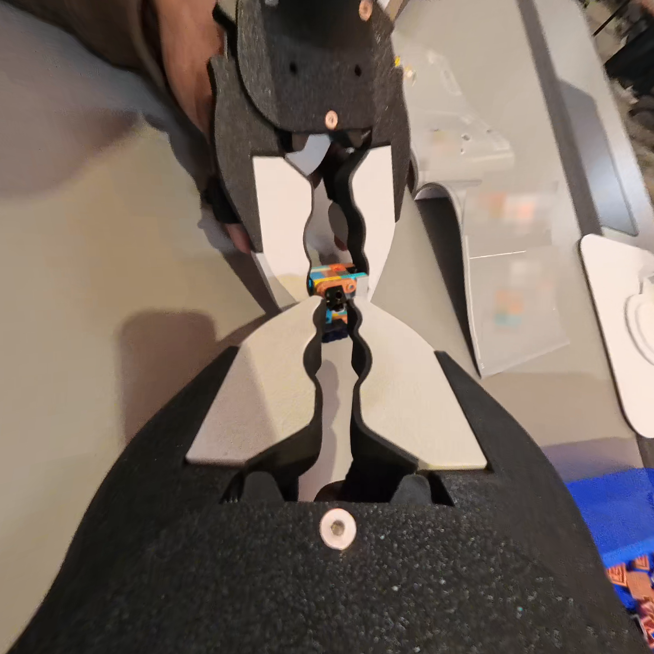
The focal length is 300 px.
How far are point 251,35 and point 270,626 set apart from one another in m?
0.158

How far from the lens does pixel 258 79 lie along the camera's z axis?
0.110 metres

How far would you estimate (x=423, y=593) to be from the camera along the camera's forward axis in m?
0.044

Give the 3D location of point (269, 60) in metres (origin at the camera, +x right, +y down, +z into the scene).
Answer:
(-0.021, -0.100, 0.109)

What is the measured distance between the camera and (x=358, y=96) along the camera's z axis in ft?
0.422

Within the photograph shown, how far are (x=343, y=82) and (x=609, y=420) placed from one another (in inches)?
14.26

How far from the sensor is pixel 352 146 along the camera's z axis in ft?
0.462

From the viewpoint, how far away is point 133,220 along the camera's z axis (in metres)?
0.184

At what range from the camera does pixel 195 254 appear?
191 mm

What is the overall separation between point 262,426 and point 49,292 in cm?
16.3

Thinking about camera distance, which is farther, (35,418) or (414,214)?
(414,214)

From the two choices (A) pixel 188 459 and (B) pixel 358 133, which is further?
(B) pixel 358 133

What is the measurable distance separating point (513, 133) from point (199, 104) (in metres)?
0.380

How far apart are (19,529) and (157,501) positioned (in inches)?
5.50

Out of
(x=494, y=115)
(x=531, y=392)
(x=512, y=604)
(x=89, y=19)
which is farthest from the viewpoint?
(x=494, y=115)

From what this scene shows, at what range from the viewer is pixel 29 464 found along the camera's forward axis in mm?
144

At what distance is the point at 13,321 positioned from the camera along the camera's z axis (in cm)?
15.4

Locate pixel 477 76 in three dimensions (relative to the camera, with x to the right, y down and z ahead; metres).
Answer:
(0.187, -0.312, 0.353)

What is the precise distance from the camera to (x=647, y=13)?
4.747ft

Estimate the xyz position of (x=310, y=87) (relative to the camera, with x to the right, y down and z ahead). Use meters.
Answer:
(-0.006, -0.098, 0.119)

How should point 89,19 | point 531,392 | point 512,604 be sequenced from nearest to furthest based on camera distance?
point 512,604
point 89,19
point 531,392

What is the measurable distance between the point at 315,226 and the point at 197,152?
3.72 inches
